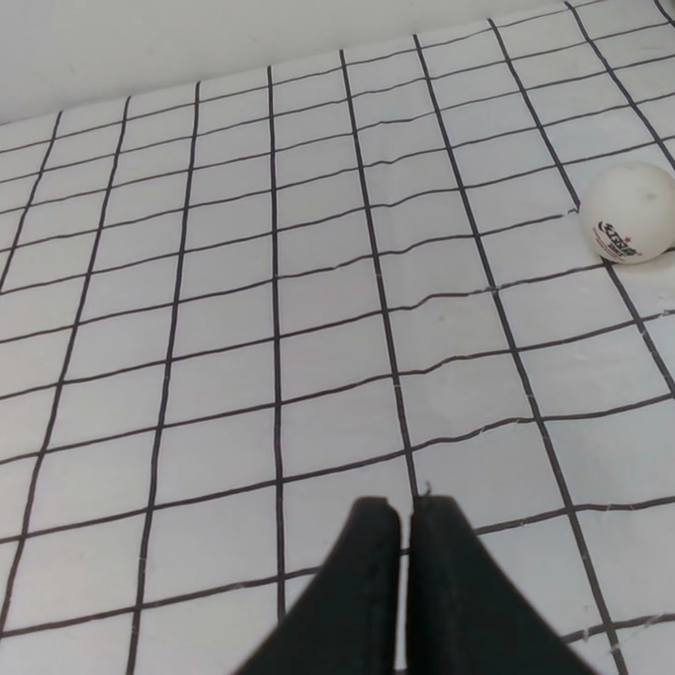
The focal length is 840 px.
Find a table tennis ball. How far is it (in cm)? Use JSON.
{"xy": [629, 209], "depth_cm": 32.0}
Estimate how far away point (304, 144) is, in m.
0.46
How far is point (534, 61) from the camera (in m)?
0.48
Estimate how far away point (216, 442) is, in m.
0.31
